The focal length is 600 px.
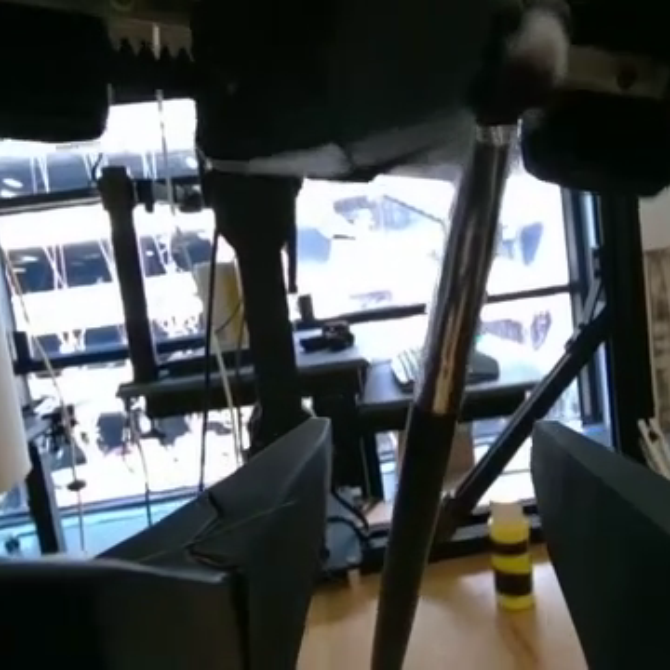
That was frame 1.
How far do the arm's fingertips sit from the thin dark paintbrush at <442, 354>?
2.7 cm
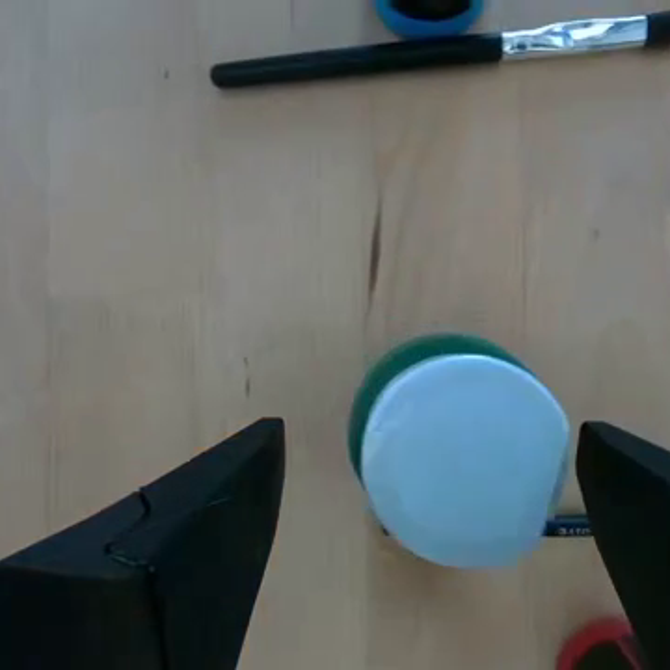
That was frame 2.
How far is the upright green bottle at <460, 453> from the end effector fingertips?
3.5 cm
